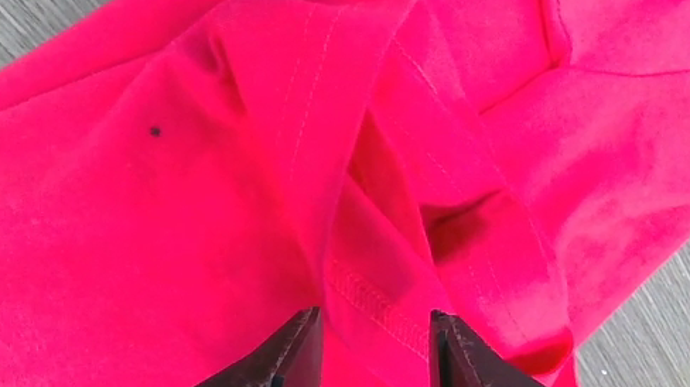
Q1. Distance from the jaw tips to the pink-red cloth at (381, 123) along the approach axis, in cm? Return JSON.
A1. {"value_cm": 4.9}

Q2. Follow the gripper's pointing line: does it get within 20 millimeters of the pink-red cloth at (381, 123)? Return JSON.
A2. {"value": false}

